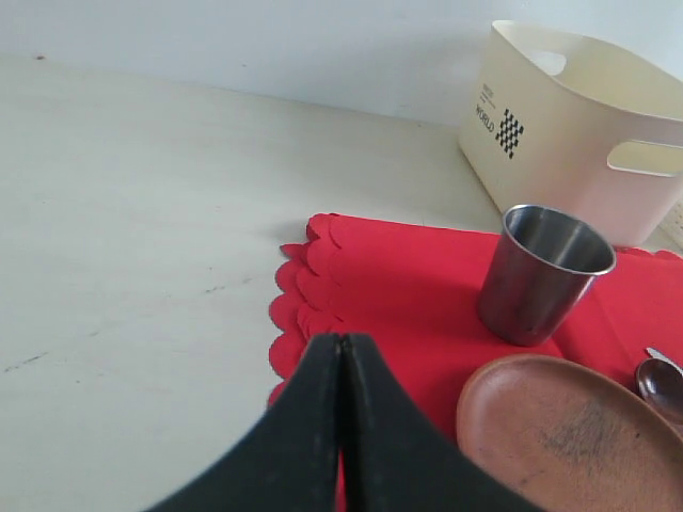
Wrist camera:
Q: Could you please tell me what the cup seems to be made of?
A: The cup seems to be made of shiny metal, possibly stainless steel.
Q: What's the grasp width for the cup at (543, 272)?
A: 2.5 inches
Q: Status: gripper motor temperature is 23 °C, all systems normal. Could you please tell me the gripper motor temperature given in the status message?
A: The gripper motor temperature is 23 °C.
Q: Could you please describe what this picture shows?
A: The picture shows a pale tabletop with a red scalloped-edge cloth holding a metal cup, a brown plate and a spoon, with a cream-coloured bin behind them and a dark gripper in the foreground.
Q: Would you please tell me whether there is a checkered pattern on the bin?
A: Yes, there is.
